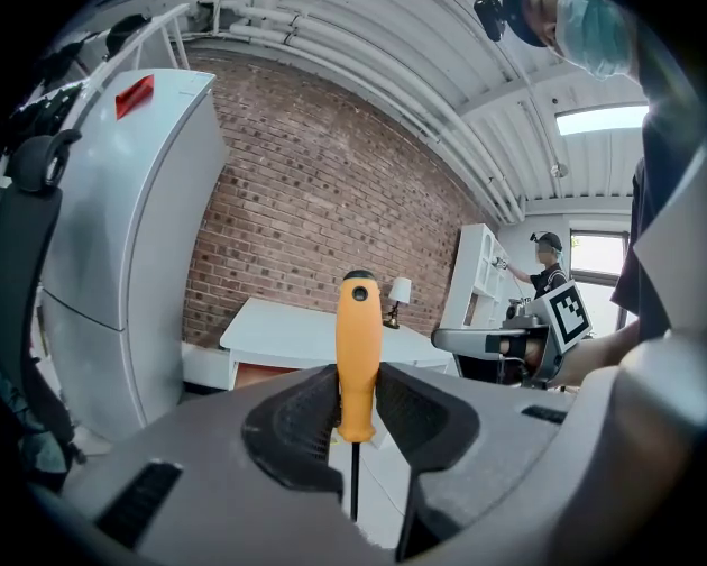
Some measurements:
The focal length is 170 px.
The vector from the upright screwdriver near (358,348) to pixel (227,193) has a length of 1.171 m.
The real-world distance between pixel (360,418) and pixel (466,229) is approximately 2.072 m.
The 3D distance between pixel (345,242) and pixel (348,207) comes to 0.253 m.
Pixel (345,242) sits 1.163 m from the camera.
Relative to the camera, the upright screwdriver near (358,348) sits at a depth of 0.092 m.
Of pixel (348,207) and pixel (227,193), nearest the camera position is pixel (227,193).
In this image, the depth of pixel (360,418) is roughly 0.093 m.
